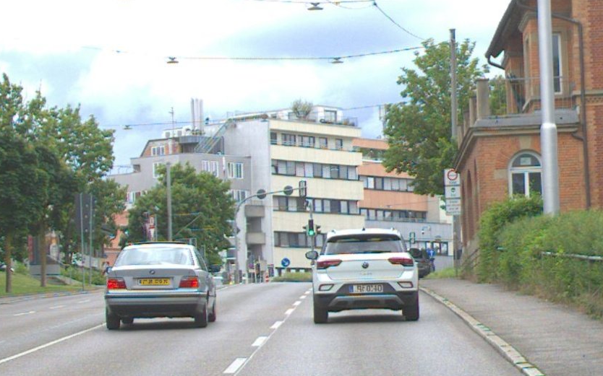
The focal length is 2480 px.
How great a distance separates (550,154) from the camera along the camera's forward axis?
238ft

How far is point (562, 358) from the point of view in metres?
28.0

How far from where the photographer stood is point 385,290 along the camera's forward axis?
40144mm

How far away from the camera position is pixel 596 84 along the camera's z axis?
73.1m

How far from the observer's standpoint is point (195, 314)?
39398 millimetres

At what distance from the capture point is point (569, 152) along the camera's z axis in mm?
59095
